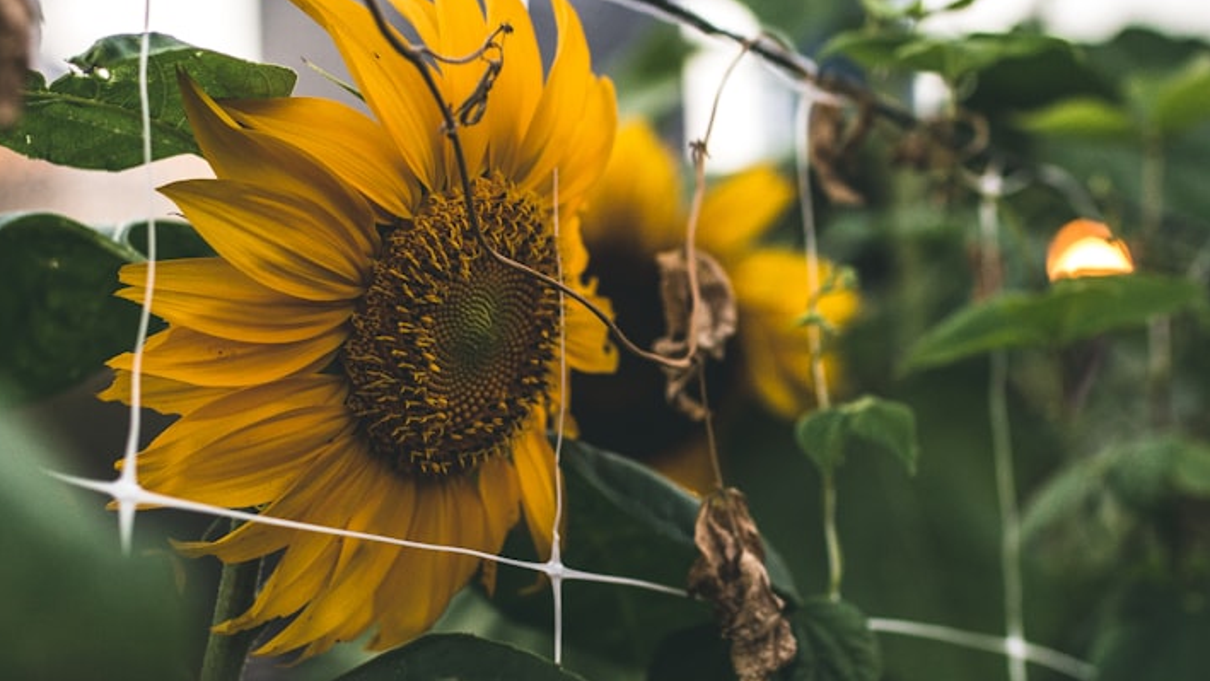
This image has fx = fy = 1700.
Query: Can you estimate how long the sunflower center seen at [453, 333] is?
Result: Maybe 8 centimeters.
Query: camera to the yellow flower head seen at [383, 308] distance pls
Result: It's 43 centimeters away.
